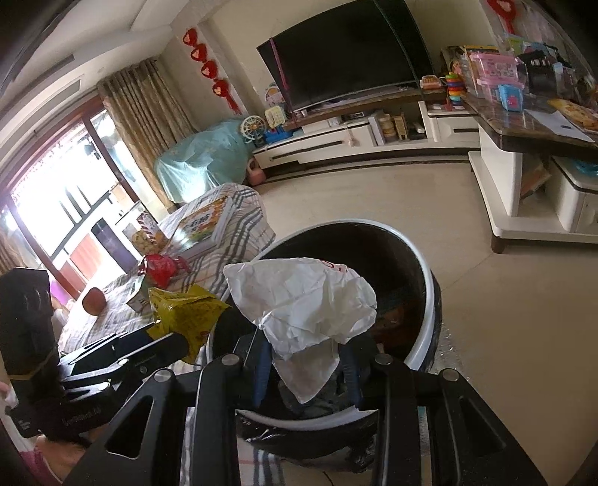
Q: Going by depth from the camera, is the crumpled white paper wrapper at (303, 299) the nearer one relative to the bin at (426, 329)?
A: yes
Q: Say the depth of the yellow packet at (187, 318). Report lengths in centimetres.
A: 14.5 centimetres
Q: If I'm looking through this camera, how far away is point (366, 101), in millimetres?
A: 1252 millimetres
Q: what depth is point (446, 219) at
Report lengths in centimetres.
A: 86.7 centimetres
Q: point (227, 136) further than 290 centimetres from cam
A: no
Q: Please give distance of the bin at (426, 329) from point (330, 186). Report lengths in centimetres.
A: 152.5 centimetres
